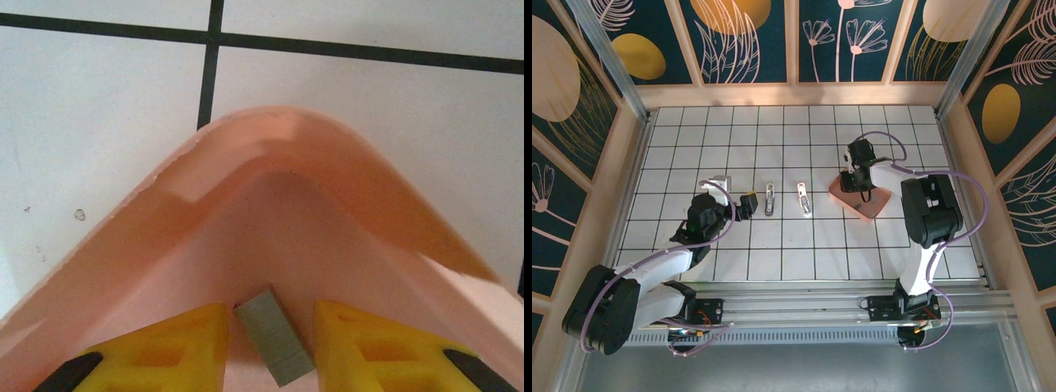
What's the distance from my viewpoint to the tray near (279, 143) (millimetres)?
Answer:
approximately 96 millimetres
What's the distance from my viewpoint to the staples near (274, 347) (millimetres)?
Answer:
approximately 96 millimetres
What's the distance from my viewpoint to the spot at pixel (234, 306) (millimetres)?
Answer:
approximately 100 millimetres
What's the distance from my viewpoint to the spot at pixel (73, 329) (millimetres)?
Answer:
approximately 104 millimetres
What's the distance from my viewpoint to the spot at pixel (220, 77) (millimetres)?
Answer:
approximately 97 millimetres
